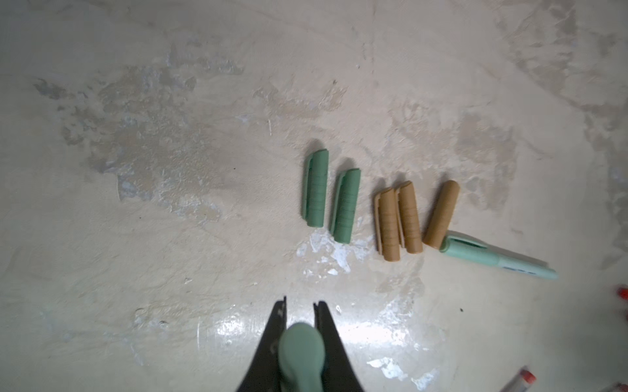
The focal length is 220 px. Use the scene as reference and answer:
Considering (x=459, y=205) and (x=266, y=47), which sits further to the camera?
(x=459, y=205)

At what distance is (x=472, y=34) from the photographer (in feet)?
0.675

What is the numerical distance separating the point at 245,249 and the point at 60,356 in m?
0.144

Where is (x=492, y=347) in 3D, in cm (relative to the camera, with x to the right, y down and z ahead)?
(19.2, 14.9, 22.1)

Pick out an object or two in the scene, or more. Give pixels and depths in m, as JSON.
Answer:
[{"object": "pale mint cap", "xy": [301, 353], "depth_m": 0.065}, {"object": "mint pen", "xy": [496, 258], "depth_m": 0.205}]

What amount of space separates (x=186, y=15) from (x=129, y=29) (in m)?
0.041

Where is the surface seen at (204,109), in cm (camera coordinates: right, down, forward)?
(-7.3, -5.7, 16.6)

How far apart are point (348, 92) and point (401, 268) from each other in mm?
154

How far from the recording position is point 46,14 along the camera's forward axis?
14.7 centimetres

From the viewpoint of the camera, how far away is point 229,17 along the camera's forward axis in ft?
0.550

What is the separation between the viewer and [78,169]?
15.3 centimetres

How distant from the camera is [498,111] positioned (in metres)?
0.214

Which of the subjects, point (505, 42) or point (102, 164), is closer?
point (102, 164)

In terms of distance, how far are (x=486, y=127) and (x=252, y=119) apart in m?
0.221

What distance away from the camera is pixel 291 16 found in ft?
0.576

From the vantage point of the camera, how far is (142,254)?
0.531 ft

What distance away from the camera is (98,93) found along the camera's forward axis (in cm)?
15.4

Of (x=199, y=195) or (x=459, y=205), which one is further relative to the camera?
(x=459, y=205)
